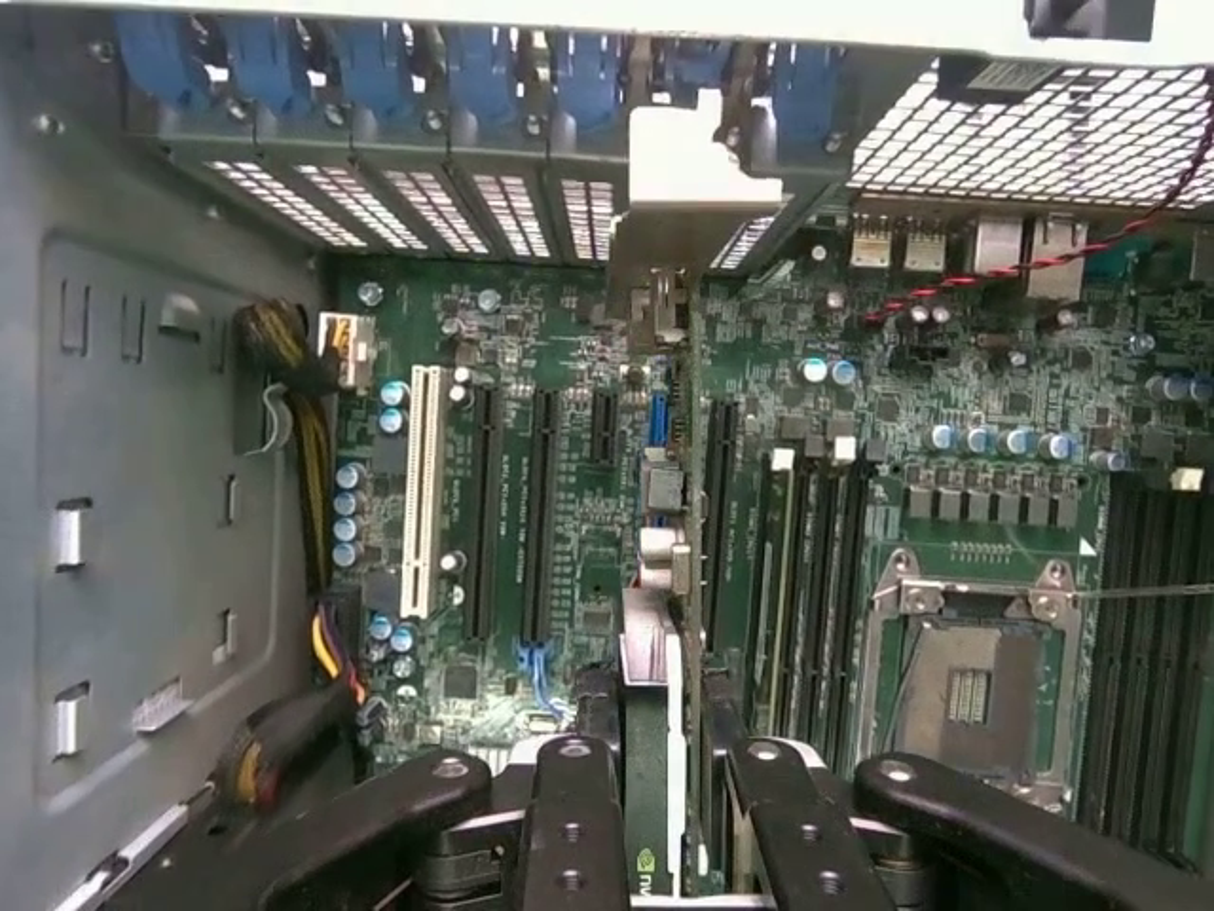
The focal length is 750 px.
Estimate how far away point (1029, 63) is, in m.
0.12
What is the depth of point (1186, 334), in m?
0.26
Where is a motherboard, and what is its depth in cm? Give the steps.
Location: (903, 479)
Edges: (337, 487), (1124, 544)
Span in pixels = √((1124 - 337)² + (544 - 487)²) = 789 px
Actual span ≈ 27.5 cm
Distance = focal length · actual span / span in pixels = 750 · 27.5 / 789 = 26.1 cm
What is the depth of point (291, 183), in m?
0.18
